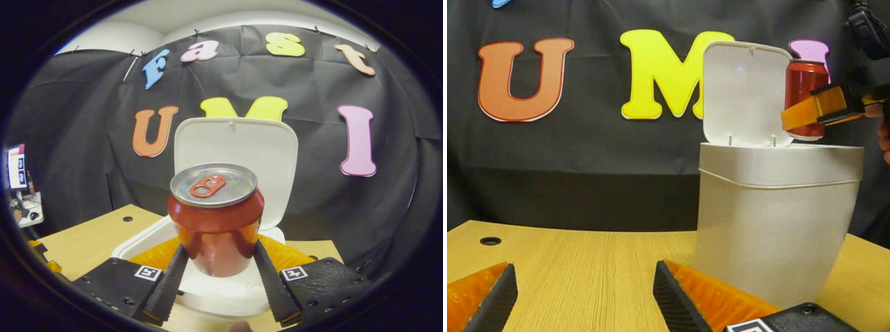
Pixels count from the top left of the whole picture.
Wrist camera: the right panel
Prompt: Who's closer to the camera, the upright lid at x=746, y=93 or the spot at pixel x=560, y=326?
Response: the spot at pixel x=560, y=326

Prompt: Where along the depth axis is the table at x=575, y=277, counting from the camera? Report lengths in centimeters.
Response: ~43.8 centimeters

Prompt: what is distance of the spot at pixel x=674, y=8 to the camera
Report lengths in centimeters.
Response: ~71.6 centimeters

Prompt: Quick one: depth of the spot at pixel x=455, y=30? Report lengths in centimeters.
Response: ~55.3 centimeters

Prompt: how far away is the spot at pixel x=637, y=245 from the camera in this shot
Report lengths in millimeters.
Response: ~612 millimeters

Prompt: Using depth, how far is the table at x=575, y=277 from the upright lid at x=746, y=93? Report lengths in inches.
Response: ~17.9 inches

